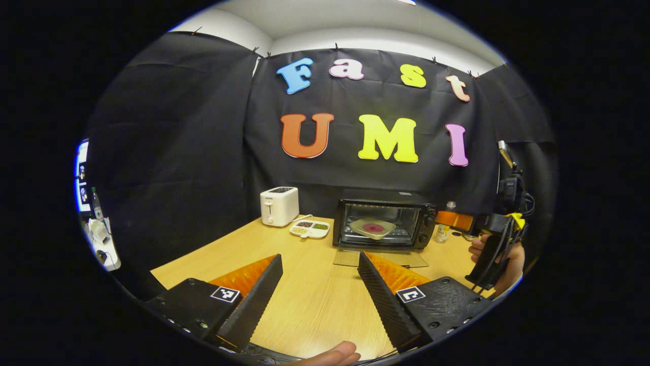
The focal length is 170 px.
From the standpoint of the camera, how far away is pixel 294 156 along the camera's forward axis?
2.845ft

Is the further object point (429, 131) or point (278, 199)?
point (429, 131)

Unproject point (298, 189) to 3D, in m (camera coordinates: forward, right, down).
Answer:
(0.871, -0.133, 0.021)

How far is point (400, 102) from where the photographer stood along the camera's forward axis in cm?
75.5

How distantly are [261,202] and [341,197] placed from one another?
339mm

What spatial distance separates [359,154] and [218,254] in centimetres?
79.5

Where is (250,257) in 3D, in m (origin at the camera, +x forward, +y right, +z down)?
(0.397, -0.212, 0.238)

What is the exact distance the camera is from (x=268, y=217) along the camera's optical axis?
0.622m

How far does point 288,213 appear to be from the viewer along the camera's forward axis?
664 millimetres

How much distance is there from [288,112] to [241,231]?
76.0 centimetres

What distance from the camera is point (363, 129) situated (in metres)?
0.809

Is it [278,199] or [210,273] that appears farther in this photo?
[278,199]

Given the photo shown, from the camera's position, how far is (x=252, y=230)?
1.897 ft

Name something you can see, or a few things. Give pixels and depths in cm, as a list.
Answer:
- divided snack dish [310, 229]: 61.3 cm
- white toaster [278, 204]: 61.4 cm
- black electric oven [382, 223]: 54.8 cm

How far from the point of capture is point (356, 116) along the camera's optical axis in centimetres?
80.9

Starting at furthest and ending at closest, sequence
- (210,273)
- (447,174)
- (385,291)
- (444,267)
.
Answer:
1. (447,174)
2. (444,267)
3. (210,273)
4. (385,291)

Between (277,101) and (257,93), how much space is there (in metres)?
0.155

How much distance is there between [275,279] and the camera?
11.5cm
